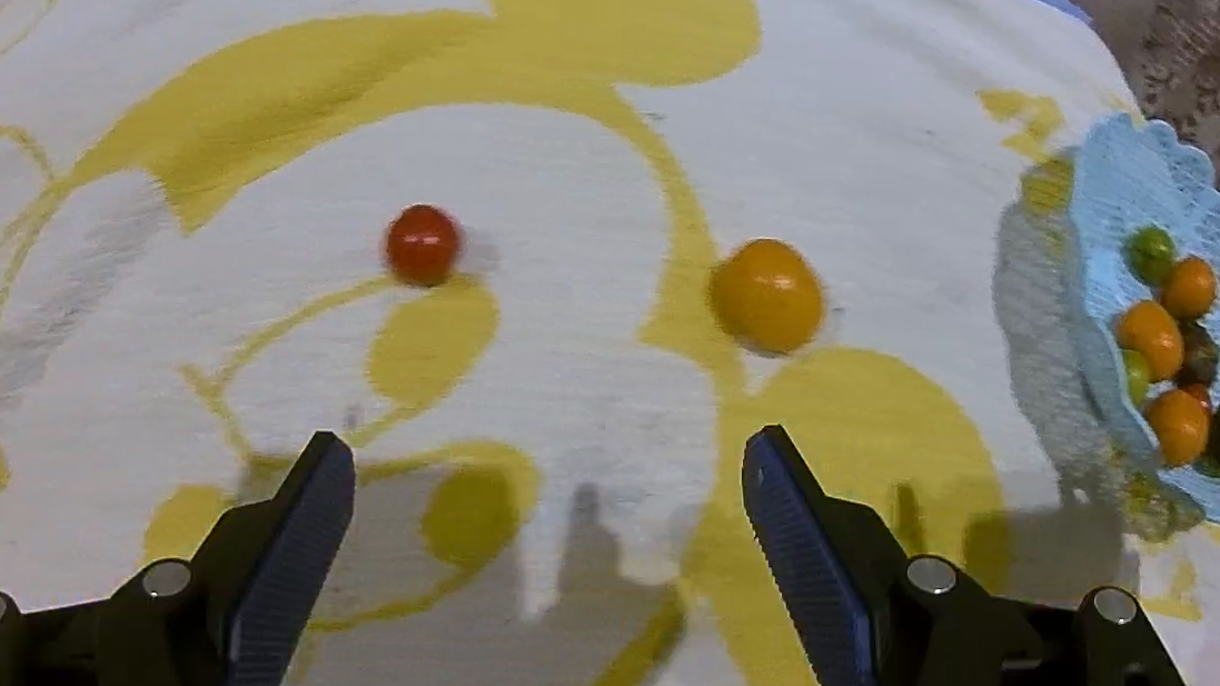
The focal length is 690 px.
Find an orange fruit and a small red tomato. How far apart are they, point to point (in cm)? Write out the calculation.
Orange fruit: at (767, 292), depth ≈ 23.5 cm
Small red tomato: at (422, 242), depth ≈ 24.2 cm
Offset across the image ≈ 12.5 cm
Depth offset = 24.2 - 23.5 = 0.7 cm
Straight-line distance = √(offset across the image² + depth offset²) = √(12.5² + 0.7²) = 12.5 cm
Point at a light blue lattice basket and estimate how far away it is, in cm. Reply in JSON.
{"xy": [1113, 167], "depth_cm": 27.0}
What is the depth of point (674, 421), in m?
0.239
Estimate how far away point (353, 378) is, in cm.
23.7
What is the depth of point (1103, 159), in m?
0.265
